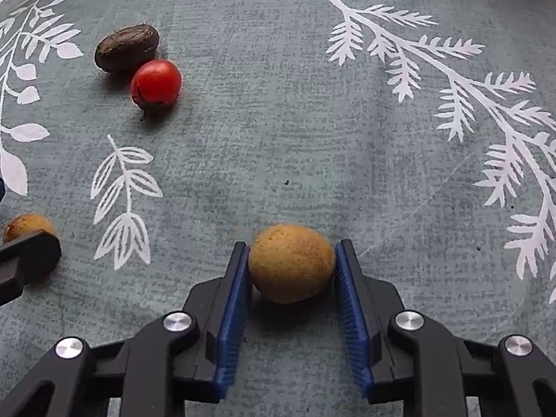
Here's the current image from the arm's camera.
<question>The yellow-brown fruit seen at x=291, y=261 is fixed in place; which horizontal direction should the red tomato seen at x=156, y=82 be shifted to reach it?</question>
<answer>Right</answer>
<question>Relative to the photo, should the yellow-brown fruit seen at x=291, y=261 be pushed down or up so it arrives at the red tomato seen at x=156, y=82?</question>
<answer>Up</answer>
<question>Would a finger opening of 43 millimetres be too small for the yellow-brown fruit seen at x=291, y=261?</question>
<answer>Nope</answer>
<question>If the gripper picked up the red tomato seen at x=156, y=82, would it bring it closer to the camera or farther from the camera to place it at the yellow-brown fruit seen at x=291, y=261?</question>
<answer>Closer</answer>
